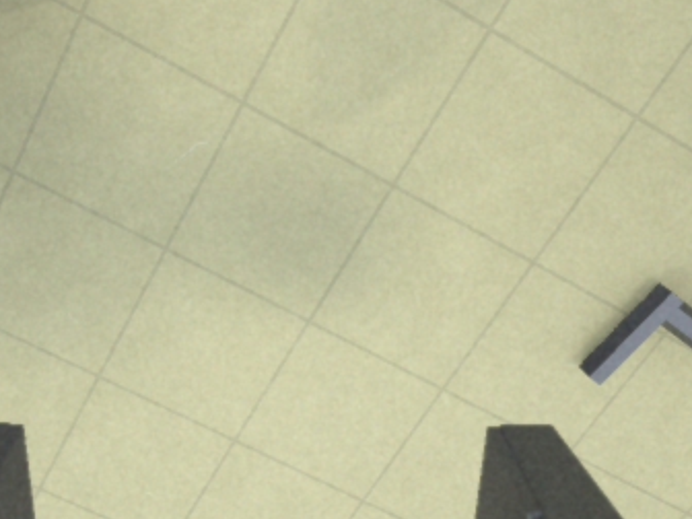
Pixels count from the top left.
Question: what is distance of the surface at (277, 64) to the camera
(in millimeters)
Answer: Around 169 millimeters

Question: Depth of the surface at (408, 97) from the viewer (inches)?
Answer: Around 6.8 inches

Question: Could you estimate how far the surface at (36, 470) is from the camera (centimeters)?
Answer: Around 19.7 centimeters

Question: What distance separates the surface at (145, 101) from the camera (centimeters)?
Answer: Around 16.9 centimeters

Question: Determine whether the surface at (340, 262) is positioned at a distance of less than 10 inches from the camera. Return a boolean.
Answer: True

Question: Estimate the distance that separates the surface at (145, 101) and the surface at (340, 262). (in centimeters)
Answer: Around 5.5 centimeters

